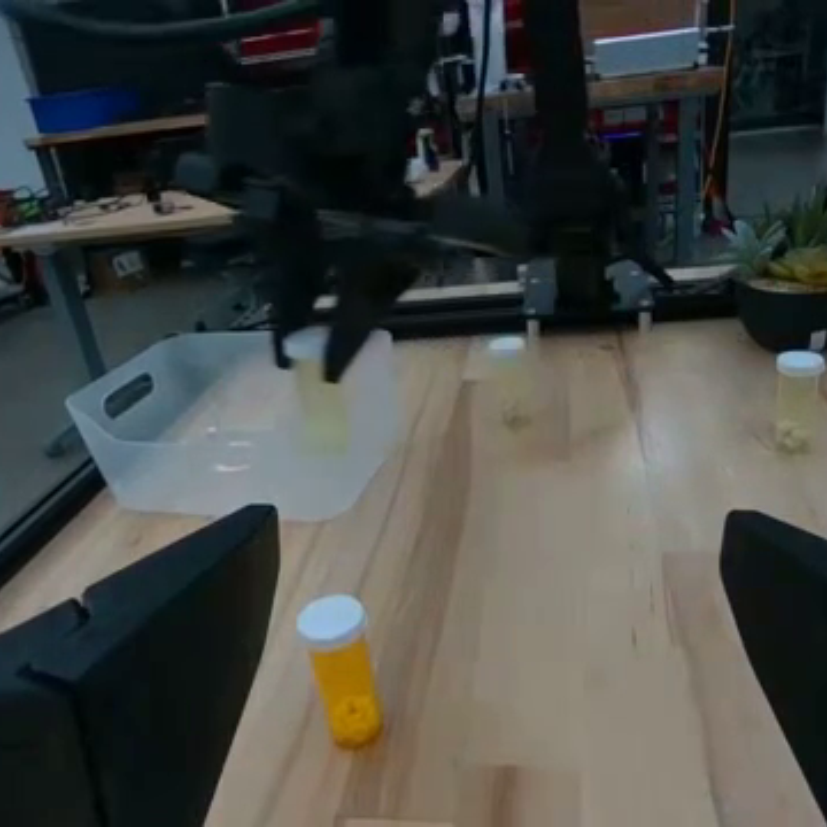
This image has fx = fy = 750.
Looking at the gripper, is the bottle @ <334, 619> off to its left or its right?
Left.
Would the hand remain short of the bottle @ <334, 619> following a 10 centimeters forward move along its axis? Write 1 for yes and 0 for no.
1
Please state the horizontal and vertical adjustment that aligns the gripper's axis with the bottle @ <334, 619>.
Left by 5.5 centimeters, then down by 11.4 centimeters.
